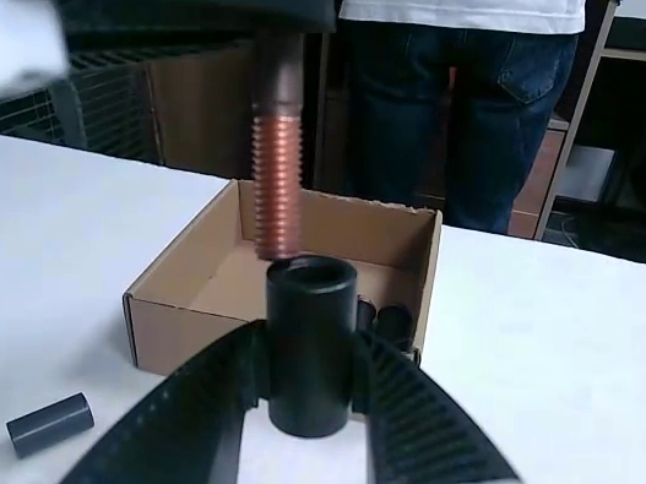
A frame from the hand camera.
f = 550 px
Between the short black cylindrical sleeve at 311,313 and the spot at 549,227, the distance is 202.7 centimeters.
In camera coordinates, the open brown cardboard box at 190,320 has a depth of 27.9 centimeters.
How much farther the spot at 549,227 is than the spot at 345,255 from the camera: 155.4 centimeters.
